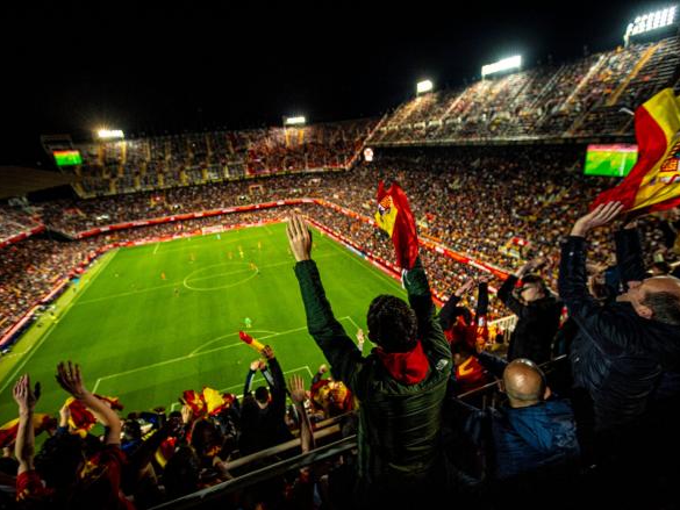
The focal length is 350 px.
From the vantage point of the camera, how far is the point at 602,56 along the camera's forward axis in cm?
3110

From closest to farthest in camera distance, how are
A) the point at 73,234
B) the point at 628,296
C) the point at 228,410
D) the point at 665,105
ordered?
the point at 628,296, the point at 665,105, the point at 228,410, the point at 73,234

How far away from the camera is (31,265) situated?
32234 mm

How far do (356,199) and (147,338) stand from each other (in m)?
30.6

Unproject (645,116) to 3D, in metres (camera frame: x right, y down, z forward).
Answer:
(3.69, -1.67, 4.16)

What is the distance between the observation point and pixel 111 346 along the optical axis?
67.6 ft

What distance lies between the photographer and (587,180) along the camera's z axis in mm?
24523

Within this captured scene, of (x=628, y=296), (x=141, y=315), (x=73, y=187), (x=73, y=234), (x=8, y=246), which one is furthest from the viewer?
(x=73, y=187)

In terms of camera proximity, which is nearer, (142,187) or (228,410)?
(228,410)

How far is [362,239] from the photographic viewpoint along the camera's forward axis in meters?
34.2

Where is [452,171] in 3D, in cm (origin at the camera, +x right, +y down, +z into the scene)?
(1238, -918, 3810)

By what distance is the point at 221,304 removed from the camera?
25.0m

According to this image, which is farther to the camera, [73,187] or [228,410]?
[73,187]

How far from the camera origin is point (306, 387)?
51.6ft

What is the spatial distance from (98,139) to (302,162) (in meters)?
34.8

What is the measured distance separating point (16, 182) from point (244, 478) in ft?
77.0

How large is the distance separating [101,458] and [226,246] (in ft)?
127

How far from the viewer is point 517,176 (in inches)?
1187

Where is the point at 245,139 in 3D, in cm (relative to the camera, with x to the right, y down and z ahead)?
(-1814, -2221, 6753)

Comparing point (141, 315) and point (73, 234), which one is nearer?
point (141, 315)

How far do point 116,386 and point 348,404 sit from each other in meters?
16.0

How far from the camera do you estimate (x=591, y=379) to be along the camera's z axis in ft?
10.1

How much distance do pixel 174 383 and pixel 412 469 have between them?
17.5m
